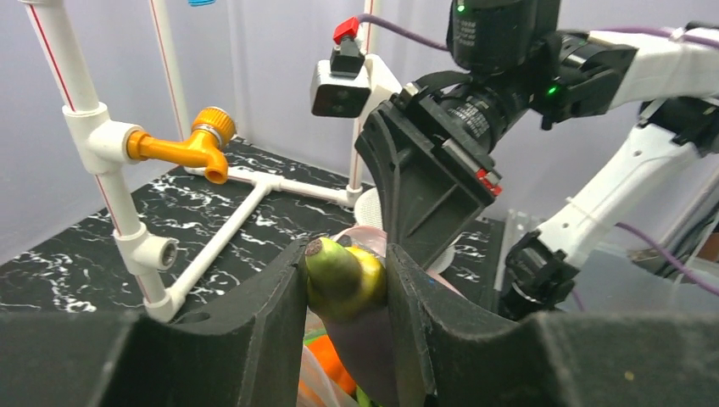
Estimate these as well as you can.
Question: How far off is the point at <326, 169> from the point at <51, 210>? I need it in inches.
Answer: 22.7 in

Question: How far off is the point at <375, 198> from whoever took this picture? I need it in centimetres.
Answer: 70.5 cm

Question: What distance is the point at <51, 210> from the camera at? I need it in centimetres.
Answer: 62.9 cm

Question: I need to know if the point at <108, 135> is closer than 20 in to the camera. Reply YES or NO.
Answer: YES

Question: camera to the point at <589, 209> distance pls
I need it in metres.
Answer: 0.473 m

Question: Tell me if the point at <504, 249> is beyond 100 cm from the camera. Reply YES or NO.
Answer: NO

